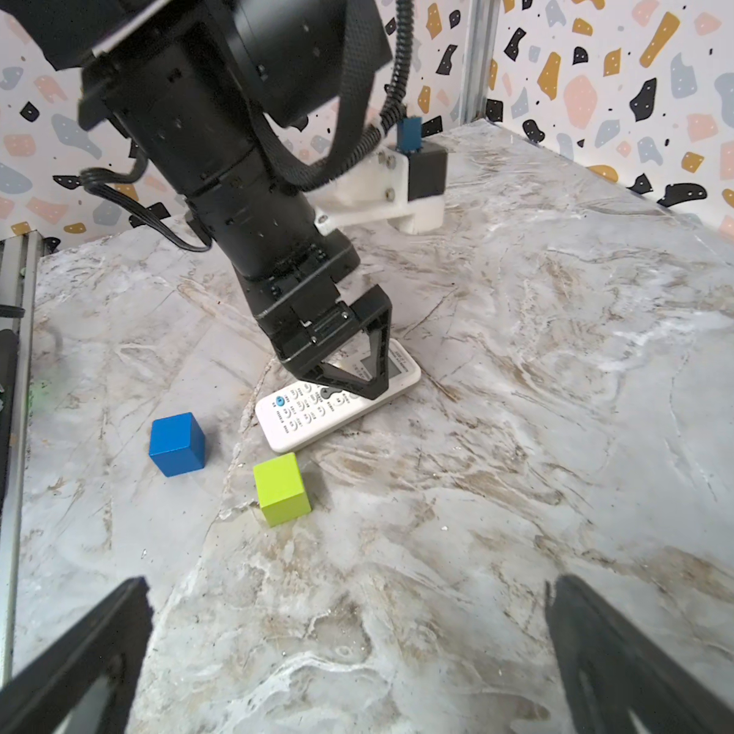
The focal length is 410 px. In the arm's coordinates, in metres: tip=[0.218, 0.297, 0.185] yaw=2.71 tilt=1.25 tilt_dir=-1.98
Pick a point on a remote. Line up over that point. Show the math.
Remote: at (301, 411)
Going straight down, the gripper lands at: (368, 709)
Error right in the image ≈ -0.044 m
Error up in the image ≈ 0.168 m
Image right, in the arm's axes = (cos(yaw), sin(yaw)) = (cos(2.71), sin(2.71)) = (-0.908, 0.418)
Image up, in the arm's axes = (-sin(yaw), cos(yaw)) = (-0.418, -0.908)
Move = error right * image right + error up * image up = -0.044 * (-0.908, 0.418) + 0.168 * (-0.418, -0.908) = (-0.030, -0.171) m
Target = tip + move = (0.218, 0.297) + (-0.030, -0.171) = (0.188, 0.126) m
Length of the move = sqrt((-0.030)^2 + (-0.171)^2) = 0.174 m
Already lined up (within 0.02 m)? 0.174 >= 0.02, so no
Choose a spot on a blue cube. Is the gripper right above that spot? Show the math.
Blue cube: at (175, 437)
Going straight down, the gripper lands at: (368, 709)
Error right in the image ≈ -0.134 m
Error up in the image ≈ 0.145 m
Image right, in the arm's axes = (cos(yaw), sin(yaw)) = (cos(2.71), sin(2.71)) = (-0.908, 0.418)
Image up, in the arm's axes = (-sin(yaw), cos(yaw)) = (-0.418, -0.908)
Move = error right * image right + error up * image up = -0.134 * (-0.908, 0.418) + 0.145 * (-0.418, -0.908) = (0.061, -0.188) m
Target = tip + move = (0.218, 0.297) + (0.061, -0.188) = (0.279, 0.109) m
Length of the move = sqrt(0.061^2 + (-0.188)^2) = 0.198 m
Lined up (within 0.02 m)? 0.198 >= 0.02, so no
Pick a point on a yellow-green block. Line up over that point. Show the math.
Yellow-green block: at (277, 475)
Going straight down, the gripper lands at: (368, 709)
Error right in the image ≈ -0.055 m
Error up in the image ≈ 0.113 m
Image right, in the arm's axes = (cos(yaw), sin(yaw)) = (cos(2.71), sin(2.71)) = (-0.908, 0.418)
Image up, in the arm's axes = (-sin(yaw), cos(yaw)) = (-0.418, -0.908)
Move = error right * image right + error up * image up = -0.055 * (-0.908, 0.418) + 0.113 * (-0.418, -0.908) = (0.003, -0.126) m
Target = tip + move = (0.218, 0.297) + (0.003, -0.126) = (0.221, 0.171) m
Length of the move = sqrt(0.003^2 + (-0.126)^2) = 0.126 m
Already lined up (within 0.02 m)? 0.126 >= 0.02, so no
